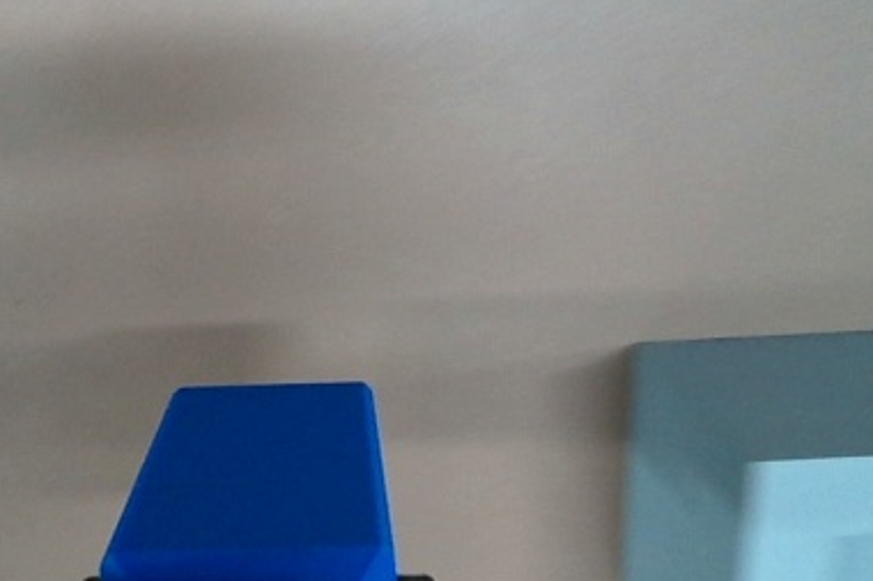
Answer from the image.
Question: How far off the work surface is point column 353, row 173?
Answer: Roughly 0.000 metres

